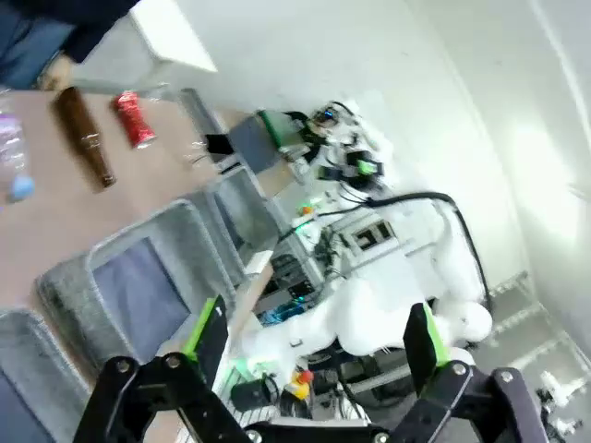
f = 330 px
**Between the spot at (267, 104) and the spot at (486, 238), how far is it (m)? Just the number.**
2.43

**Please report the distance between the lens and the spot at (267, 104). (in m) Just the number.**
2.84

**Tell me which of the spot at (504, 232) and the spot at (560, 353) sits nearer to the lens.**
spot at (560, 353)

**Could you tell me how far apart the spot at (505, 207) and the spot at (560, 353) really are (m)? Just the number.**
1.47

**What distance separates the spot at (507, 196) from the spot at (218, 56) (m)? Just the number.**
2.98

